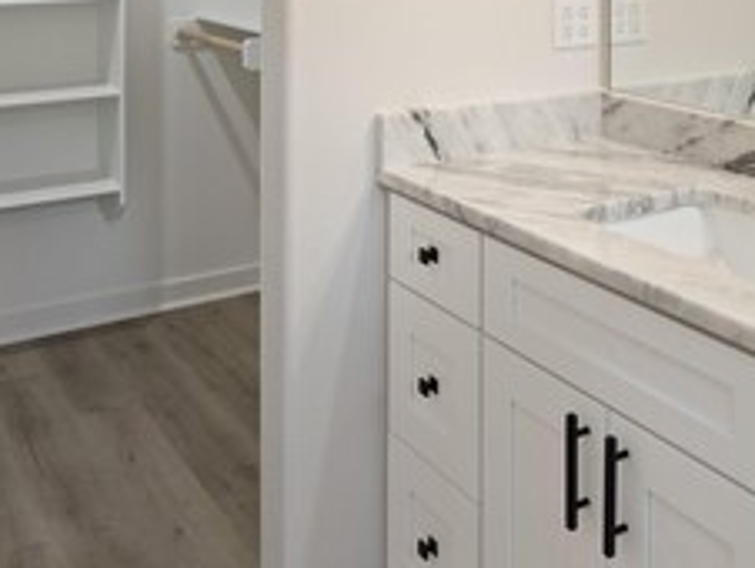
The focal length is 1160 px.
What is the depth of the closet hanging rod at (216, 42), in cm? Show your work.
Edges: (173, 27), (260, 53)
Real span: about 32.1 cm
Apparent span = sqrt((260 - 173)^2 + (53 - 27)^2) = 91 px
Distance from the camera = focal length * real span / apparent span = 1160 * 32.1 / 91 = 409.2 cm
